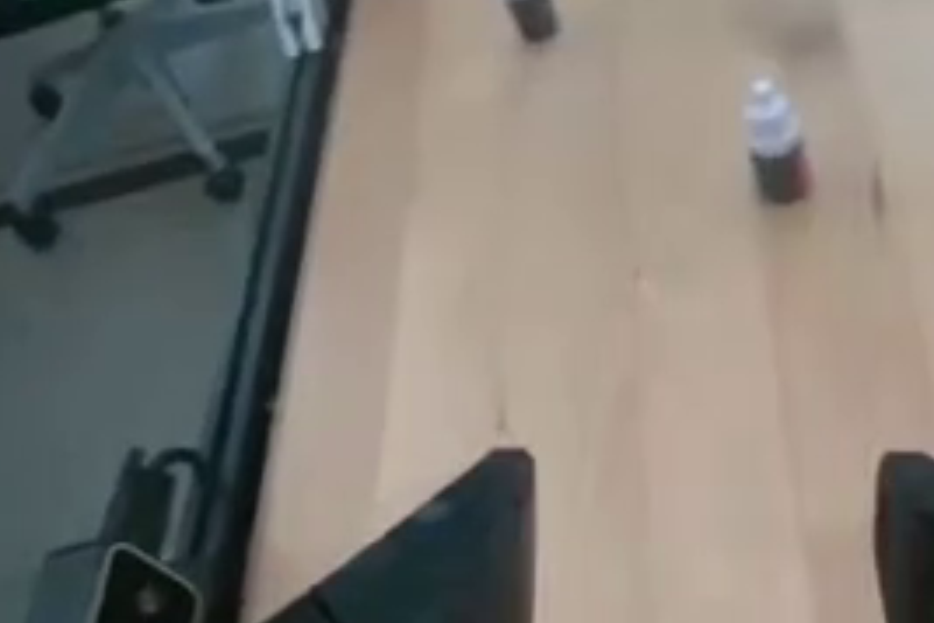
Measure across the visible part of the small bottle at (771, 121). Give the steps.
Physical size ~ 4.5 cm
Endpoints: (763, 77), (788, 201)
Size in the image = sqrt((788 - 763)**2 + (201 - 77)**2) = 126 px
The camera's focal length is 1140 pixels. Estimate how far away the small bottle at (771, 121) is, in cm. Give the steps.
Distance from the camera = focal length * physical size / size in the image = 1140 * 4.5 / 126 = 40.7 cm
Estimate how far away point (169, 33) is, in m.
2.071
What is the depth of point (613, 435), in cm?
37.4
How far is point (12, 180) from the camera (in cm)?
219.0
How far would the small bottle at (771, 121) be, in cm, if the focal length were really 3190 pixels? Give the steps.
Distance from the camera = focal length * physical size / size in the image = 3190 * 4.5 / 126 = 113.9 cm
